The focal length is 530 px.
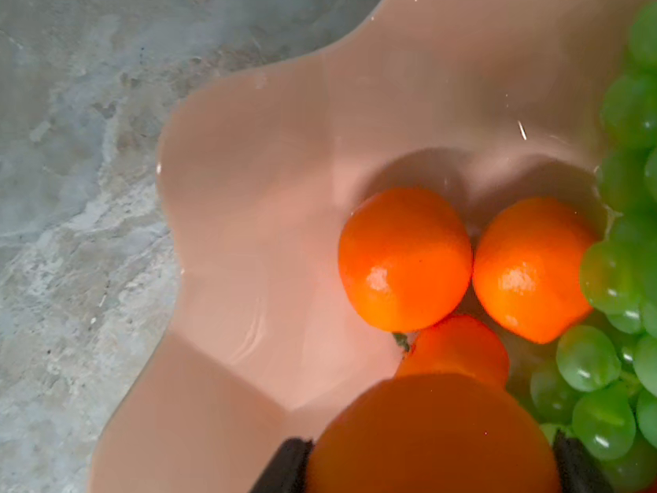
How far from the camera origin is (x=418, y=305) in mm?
161

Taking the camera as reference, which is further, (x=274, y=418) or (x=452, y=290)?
(x=274, y=418)

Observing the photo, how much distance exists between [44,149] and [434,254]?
174mm

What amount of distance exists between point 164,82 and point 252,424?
129mm

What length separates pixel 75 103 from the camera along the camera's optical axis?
0.236m

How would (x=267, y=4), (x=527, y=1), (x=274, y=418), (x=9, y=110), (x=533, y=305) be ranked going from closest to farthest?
(x=527, y=1), (x=533, y=305), (x=274, y=418), (x=267, y=4), (x=9, y=110)

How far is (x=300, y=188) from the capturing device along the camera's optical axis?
167 mm

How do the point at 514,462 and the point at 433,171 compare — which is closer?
the point at 514,462

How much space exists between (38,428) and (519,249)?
0.210 m

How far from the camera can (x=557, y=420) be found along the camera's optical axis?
0.533ft

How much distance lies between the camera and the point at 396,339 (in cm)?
19.3

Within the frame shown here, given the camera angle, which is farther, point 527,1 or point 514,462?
point 527,1

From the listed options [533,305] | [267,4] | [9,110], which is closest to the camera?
[533,305]

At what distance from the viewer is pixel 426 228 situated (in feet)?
0.518

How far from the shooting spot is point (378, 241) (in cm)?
16.3

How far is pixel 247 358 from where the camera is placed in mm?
177

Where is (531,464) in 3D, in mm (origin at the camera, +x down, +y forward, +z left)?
(31, 83, -32)

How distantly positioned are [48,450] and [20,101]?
0.442 feet

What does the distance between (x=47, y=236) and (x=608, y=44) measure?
0.743 feet

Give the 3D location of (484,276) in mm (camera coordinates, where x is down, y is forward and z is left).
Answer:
(8, 159, -49)

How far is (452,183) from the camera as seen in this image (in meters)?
0.174

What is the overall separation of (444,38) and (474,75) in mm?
15

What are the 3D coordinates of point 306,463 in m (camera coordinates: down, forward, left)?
(0.032, 0.094, 0.002)
